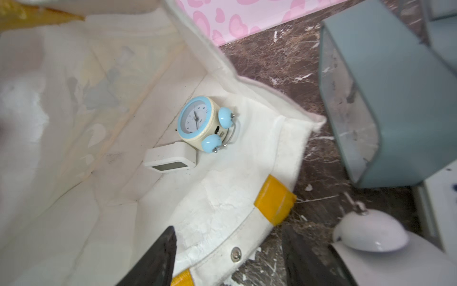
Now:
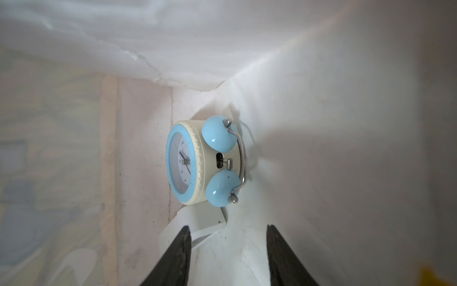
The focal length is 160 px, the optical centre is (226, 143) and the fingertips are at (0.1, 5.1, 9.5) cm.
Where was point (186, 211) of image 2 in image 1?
[181, 144]
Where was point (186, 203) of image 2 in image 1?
[186, 139]
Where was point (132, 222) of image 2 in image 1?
[127, 131]
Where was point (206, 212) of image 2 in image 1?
[190, 152]
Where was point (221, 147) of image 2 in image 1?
[224, 124]
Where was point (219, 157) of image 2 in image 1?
[217, 128]
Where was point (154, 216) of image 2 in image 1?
[145, 138]
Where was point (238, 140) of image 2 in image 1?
[232, 126]
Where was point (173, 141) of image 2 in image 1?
[193, 103]
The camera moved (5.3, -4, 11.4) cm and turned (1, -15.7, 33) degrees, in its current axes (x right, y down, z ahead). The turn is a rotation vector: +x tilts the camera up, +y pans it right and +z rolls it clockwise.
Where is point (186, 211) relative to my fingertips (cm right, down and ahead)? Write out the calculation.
Same point in image 1: (181, 144)
Lens distortion: small, but non-square pixels can throw off triangulation
Depth by eye ~ 17.0 cm
Right of the camera ~ -4.2 cm
Down from the camera ~ 6.7 cm
Offset = (right, down, depth) - fingertips = (-4.2, 6.7, 17.0) - (0.1, 5.1, 9.5) = (-4.3, 1.6, 7.5) cm
Between the fingers? no
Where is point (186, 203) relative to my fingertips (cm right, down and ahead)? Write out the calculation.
Same point in image 1: (186, 139)
Lens distortion: small, but non-square pixels can throw off triangulation
Depth by eye ~ 15.9 cm
Right of the camera ~ -4.0 cm
Down from the camera ~ 5.5 cm
Offset = (right, down, depth) - fingertips = (-4.0, 5.5, 15.9) - (0.1, 5.1, 9.5) = (-4.1, 0.4, 6.4) cm
Between the fingers? no
